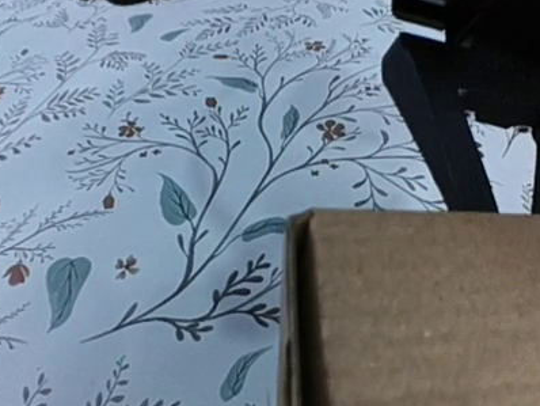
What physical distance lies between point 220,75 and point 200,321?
15.9 centimetres

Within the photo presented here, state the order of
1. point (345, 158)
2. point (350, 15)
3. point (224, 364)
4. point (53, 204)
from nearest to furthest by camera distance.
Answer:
point (224, 364)
point (53, 204)
point (345, 158)
point (350, 15)

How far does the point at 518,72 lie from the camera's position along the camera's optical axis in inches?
4.44

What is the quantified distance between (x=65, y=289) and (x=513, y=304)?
6.44 inches

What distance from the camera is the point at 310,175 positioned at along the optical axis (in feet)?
0.706

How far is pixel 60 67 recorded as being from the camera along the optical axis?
11.00 inches

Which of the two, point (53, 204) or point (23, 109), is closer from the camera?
point (53, 204)

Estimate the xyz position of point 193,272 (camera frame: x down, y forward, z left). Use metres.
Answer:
(0.027, 0.178, 0.030)

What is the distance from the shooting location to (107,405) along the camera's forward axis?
0.462 feet

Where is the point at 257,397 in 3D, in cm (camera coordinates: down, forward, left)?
(6.4, 14.5, 0.5)

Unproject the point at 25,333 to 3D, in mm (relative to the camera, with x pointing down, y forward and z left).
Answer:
(48, 156, 95)

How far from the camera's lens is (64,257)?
18.1 cm

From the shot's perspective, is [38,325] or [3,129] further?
[3,129]

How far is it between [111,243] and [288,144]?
0.322ft

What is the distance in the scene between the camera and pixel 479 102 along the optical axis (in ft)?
0.372

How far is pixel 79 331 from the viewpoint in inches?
6.24

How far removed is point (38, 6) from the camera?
353 mm

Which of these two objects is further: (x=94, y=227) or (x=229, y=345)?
(x=94, y=227)

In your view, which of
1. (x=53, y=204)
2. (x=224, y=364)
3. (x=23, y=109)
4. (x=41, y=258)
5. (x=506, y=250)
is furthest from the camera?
(x=23, y=109)

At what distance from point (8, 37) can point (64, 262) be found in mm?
241

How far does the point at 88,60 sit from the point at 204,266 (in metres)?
0.185

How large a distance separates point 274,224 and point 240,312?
0.044 m

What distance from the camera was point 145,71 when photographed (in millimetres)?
273
